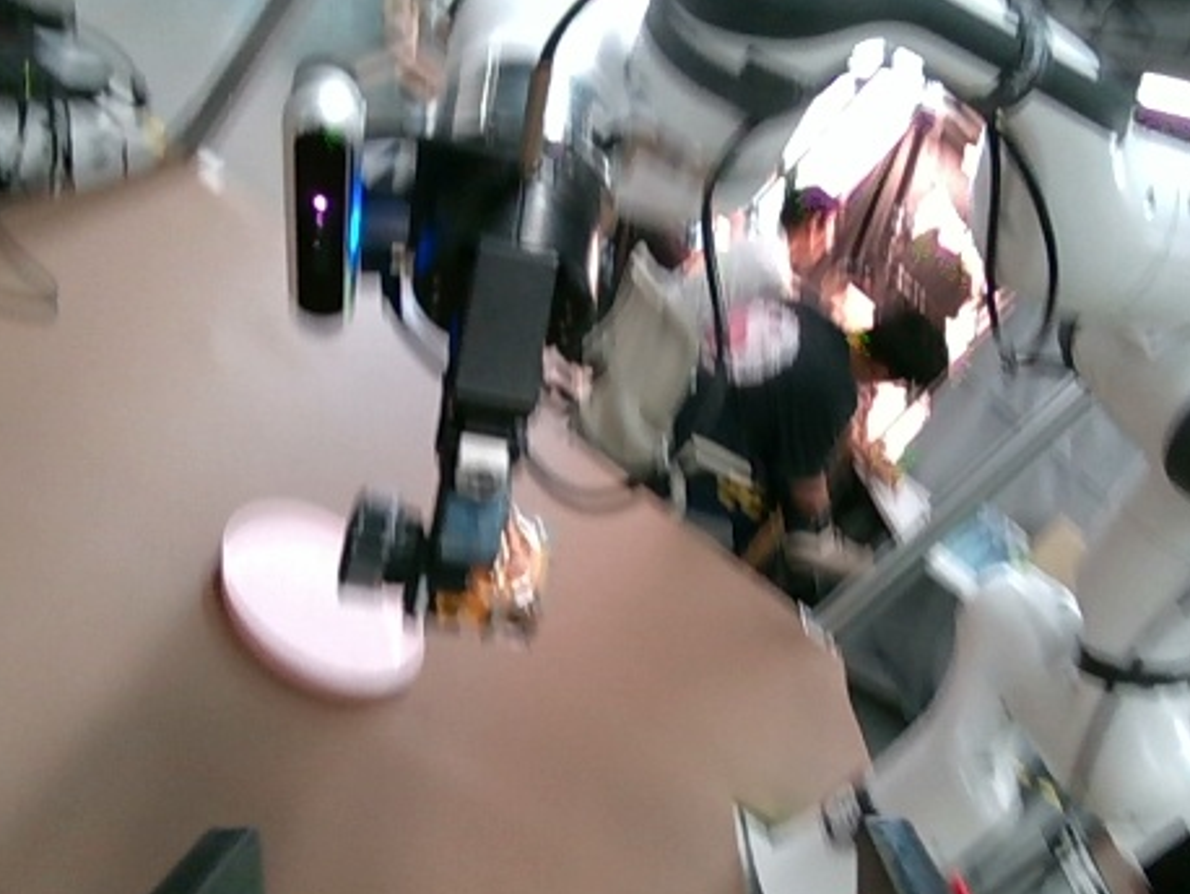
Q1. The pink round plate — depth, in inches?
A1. 31.5

